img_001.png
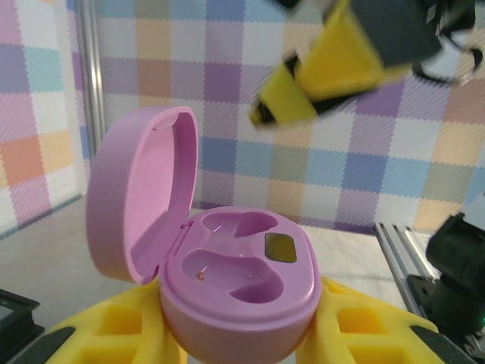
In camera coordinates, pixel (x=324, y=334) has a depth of 5.7cm.
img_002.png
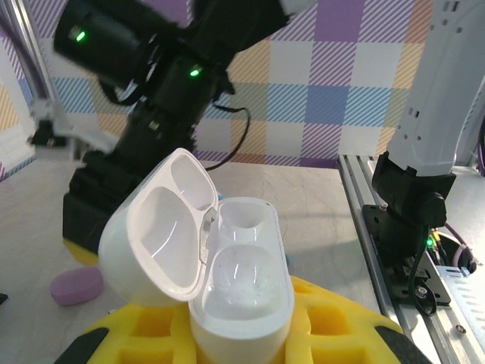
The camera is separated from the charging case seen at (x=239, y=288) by 6.3cm.
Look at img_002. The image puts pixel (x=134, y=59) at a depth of 22.4cm.
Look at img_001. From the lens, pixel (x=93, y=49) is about 72.1cm away.
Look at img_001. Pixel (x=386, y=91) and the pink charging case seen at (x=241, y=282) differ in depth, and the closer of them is the pink charging case seen at (x=241, y=282).
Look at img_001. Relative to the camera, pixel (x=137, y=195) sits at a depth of 7.8cm.
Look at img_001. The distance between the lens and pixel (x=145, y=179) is 8.1cm.
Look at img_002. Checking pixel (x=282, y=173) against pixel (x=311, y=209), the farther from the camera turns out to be pixel (x=282, y=173).
